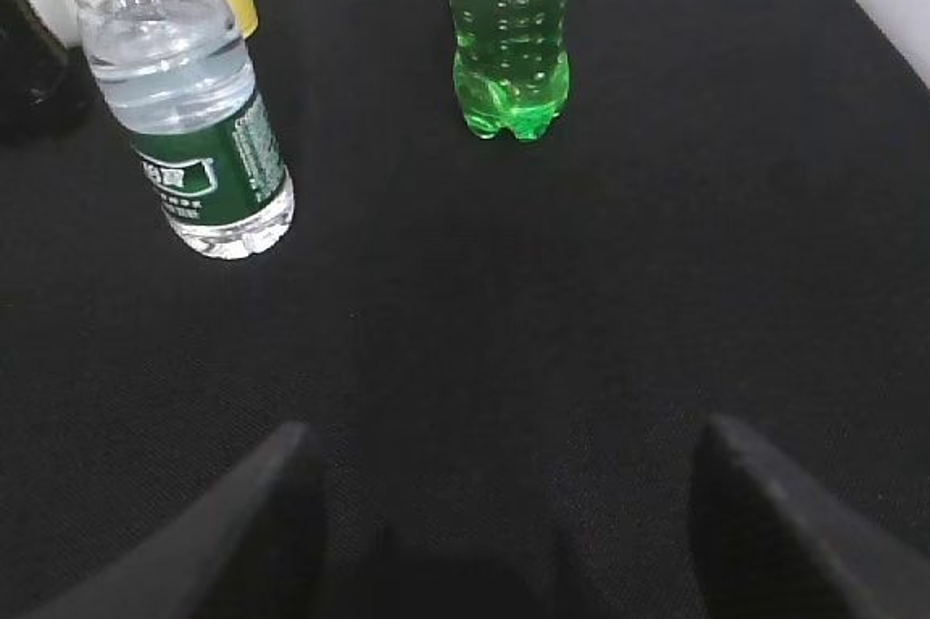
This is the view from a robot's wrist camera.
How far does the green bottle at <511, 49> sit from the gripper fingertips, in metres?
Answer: Approximately 0.274 m.
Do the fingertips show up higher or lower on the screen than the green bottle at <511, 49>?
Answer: Lower.
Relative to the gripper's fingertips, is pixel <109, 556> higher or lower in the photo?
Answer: Lower.
